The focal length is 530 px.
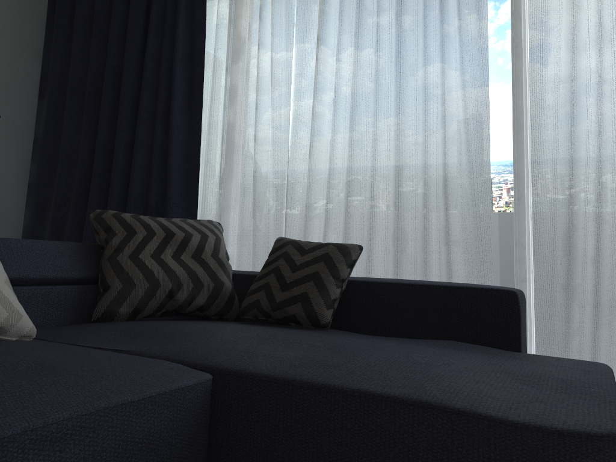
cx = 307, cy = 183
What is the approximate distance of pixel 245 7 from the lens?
3.41m

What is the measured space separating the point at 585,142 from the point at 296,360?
5.63 ft

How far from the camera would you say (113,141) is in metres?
3.69

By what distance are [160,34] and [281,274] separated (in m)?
2.24

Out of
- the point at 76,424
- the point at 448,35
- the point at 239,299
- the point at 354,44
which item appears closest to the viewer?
the point at 76,424

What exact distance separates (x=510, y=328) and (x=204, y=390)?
1.07 meters

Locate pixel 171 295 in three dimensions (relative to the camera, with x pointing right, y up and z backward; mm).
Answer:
(-525, -430, -2040)

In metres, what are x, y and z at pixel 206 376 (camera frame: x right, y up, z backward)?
(-0.24, -0.45, -1.24)

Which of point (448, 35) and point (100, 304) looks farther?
point (448, 35)

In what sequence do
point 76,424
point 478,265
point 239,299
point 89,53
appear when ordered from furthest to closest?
point 89,53
point 478,265
point 239,299
point 76,424

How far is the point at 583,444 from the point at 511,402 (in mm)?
165

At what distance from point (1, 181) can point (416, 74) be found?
3001 millimetres

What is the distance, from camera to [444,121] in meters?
2.61

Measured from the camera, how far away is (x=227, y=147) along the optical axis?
323 centimetres

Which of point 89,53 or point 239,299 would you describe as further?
point 89,53

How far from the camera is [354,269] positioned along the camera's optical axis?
277 centimetres

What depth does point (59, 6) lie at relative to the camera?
409cm

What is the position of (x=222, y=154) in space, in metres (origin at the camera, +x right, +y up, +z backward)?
(-0.52, 0.18, -3.22)

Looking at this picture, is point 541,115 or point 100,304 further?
point 541,115

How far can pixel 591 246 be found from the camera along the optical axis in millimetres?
2238

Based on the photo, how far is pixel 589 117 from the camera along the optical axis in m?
2.34

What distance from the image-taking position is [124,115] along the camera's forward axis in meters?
3.57

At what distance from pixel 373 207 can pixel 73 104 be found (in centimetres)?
243
